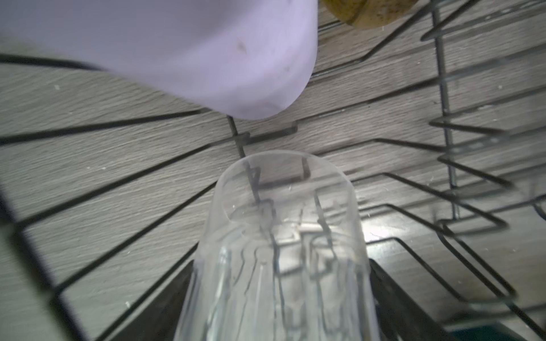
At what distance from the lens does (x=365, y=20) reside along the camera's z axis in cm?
11.7

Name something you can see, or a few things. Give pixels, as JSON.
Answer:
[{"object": "clear glass", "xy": [280, 236]}]

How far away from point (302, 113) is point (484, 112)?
0.143 metres

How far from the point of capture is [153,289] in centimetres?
17.8

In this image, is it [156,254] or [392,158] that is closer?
[392,158]

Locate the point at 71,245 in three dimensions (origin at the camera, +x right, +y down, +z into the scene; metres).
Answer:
(-0.214, 0.079, 0.194)

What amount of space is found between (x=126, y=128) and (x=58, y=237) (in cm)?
13.6

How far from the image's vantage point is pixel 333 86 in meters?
0.149

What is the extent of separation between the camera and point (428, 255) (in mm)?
180

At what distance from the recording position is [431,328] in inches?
2.27

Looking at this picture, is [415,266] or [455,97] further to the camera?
[415,266]

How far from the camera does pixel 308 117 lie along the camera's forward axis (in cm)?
15.5

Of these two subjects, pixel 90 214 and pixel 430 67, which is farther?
pixel 90 214

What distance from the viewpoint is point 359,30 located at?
0.460ft

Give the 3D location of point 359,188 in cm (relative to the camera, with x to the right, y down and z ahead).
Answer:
(6.9, 2.1, 16.6)

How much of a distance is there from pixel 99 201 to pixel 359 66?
10.23 inches

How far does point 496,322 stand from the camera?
0.182m
